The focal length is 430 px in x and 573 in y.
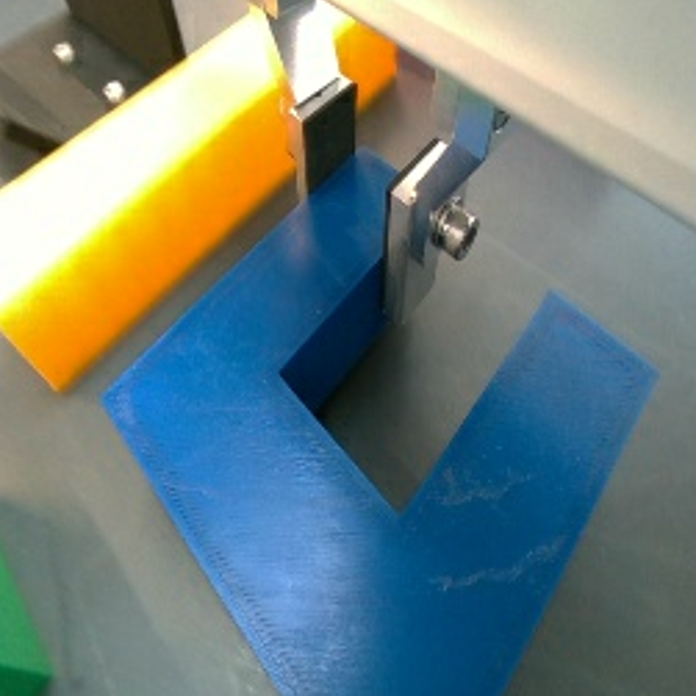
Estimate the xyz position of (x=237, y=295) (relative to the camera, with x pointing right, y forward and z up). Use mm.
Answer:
(-35, 136, 12)

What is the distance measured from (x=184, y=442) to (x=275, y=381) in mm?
27

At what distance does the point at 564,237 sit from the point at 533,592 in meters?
0.123

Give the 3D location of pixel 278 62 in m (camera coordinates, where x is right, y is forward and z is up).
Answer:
(-0.021, 0.132, 0.066)

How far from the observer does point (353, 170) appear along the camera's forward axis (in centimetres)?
15.9

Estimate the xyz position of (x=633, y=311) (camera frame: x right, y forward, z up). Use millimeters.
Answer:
(107, 163, 10)

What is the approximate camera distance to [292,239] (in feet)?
0.479

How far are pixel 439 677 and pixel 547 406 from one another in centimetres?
5.9

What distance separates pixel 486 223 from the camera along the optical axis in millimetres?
184

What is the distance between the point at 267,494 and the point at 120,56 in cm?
22.8

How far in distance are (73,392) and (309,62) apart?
120mm

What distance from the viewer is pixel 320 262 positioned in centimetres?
14.1

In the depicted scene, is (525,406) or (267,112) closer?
(525,406)

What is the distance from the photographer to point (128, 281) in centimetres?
15.6

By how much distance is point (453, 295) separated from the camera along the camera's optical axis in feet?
0.553

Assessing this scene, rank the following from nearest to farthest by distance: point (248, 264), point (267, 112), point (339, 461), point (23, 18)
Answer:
point (339, 461), point (248, 264), point (267, 112), point (23, 18)

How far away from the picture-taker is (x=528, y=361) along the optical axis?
0.123 metres

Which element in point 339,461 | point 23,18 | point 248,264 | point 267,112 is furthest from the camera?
point 23,18

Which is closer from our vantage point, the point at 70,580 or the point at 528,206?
the point at 70,580

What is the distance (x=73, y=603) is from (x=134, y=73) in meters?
0.203

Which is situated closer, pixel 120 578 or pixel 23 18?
pixel 120 578

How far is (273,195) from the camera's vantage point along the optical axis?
19.6 cm

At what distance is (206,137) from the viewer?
157 millimetres
